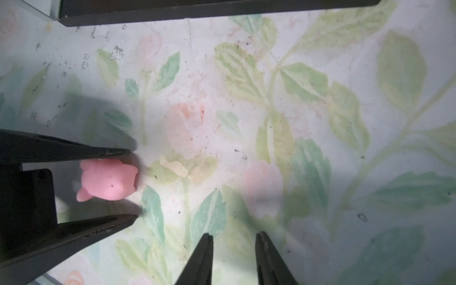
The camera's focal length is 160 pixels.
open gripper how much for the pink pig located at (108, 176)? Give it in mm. 43
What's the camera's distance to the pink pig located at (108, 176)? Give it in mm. 128
